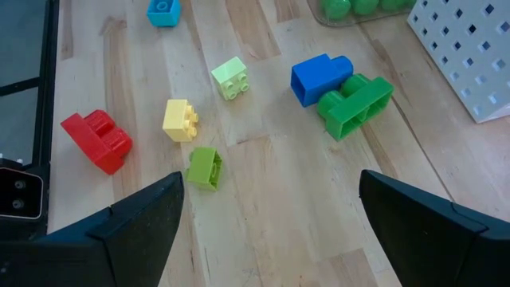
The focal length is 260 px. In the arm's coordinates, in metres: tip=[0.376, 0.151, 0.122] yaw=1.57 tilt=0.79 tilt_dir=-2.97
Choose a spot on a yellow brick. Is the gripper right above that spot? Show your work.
Yellow brick: pixel (181, 116)
Going straight down, the gripper lands at: (291, 223)
Gap right in the image ≈ -0.096 m
Gap up in the image ≈ 0.094 m
Image right, in the arm's axes = (cos(yaw), sin(yaw)) = (cos(1.57), sin(1.57)) = (0.001, 1.000)
Image up, in the arm's axes = (-sin(yaw), cos(yaw)) = (-1.000, 0.001)
Move = gap right * image right + gap up * image up = -0.096 * (0.001, 1.000) + 0.094 * (-1.000, 0.001) = (-0.094, -0.096) m
Goal = tip + move = (0.376, 0.151) + (-0.094, -0.096) = (0.282, 0.055) m
Distance to move = sqrt((-0.094)^2 + (-0.096)^2) = 0.134 m
Lined up (within 0.02 m)? 0.134 >= 0.02, so no
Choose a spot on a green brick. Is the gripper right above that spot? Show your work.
Green brick: pixel (347, 107)
Going straight down, the gripper lands at: (291, 223)
Gap right in the image ≈ 0.056 m
Gap up in the image ≈ 0.096 m
Image right, in the arm's axes = (cos(yaw), sin(yaw)) = (cos(1.57), sin(1.57)) = (0.001, 1.000)
Image up, in the arm's axes = (-sin(yaw), cos(yaw)) = (-1.000, 0.001)
Move = gap right * image right + gap up * image up = 0.056 * (0.001, 1.000) + 0.096 * (-1.000, 0.001) = (-0.096, 0.056) m
Goal = tip + move = (0.376, 0.151) + (-0.096, 0.056) = (0.280, 0.207) m
Distance to move = sqrt((-0.096)^2 + 0.056^2) = 0.111 m
Lined up (within 0.02 m)? 0.111 >= 0.02, so no
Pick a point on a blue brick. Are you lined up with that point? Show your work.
Blue brick: pixel (319, 74)
Going straight down, the gripper lands at: (291, 223)
Gap right in the image ≈ 0.036 m
Gap up in the image ≈ 0.134 m
Image right, in the arm's axes = (cos(yaw), sin(yaw)) = (cos(1.57), sin(1.57)) = (0.001, 1.000)
Image up, in the arm's axes = (-sin(yaw), cos(yaw)) = (-1.000, 0.001)
Move = gap right * image right + gap up * image up = 0.036 * (0.001, 1.000) + 0.134 * (-1.000, 0.001) = (-0.134, 0.036) m
Goal = tip + move = (0.376, 0.151) + (-0.134, 0.036) = (0.242, 0.187) m
Distance to move = sqrt((-0.134)^2 + 0.036^2) = 0.139 m
Lined up (within 0.02 m)? 0.139 >= 0.02, so no
